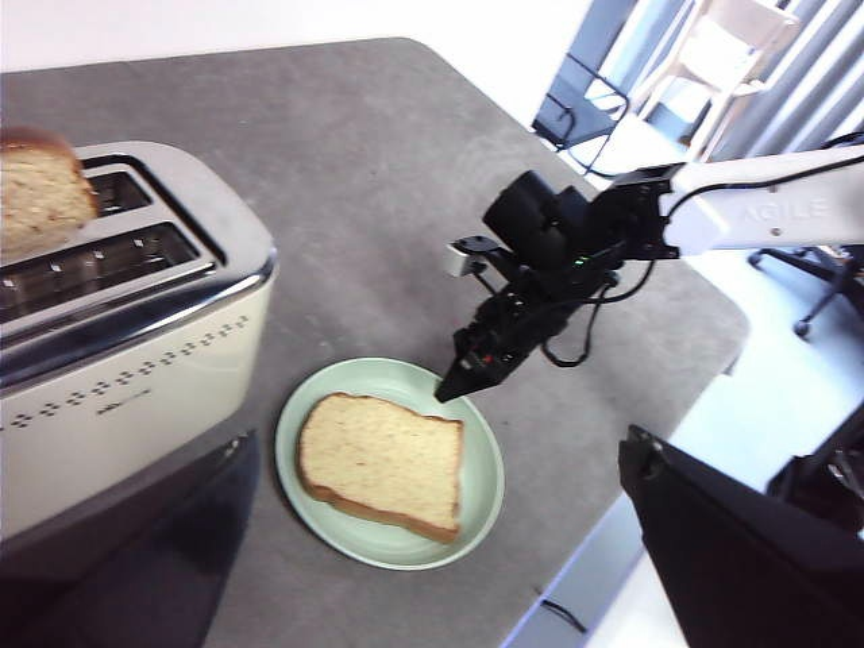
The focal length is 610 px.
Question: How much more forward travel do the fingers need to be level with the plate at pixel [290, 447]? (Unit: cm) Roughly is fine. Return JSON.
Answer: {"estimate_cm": 33}

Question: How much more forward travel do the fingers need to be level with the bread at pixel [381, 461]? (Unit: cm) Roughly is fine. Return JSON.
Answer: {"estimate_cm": 33}

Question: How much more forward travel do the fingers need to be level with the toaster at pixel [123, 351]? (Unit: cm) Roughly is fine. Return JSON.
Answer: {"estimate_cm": 19}

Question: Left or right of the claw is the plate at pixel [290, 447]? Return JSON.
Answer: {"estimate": "left"}

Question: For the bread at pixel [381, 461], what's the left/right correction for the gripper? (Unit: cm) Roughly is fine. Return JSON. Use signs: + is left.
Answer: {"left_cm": 5}

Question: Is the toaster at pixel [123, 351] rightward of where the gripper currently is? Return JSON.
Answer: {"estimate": false}

